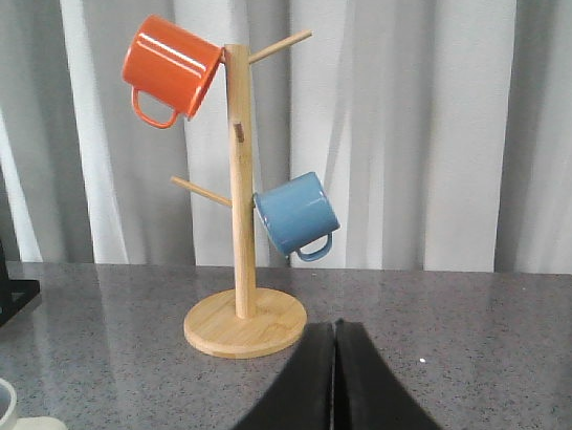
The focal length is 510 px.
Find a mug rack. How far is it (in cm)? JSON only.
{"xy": [243, 321], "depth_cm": 55.3}
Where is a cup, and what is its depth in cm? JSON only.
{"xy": [171, 64], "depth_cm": 43.4}
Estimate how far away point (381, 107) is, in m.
0.64
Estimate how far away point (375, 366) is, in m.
0.09
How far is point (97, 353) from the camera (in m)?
0.51
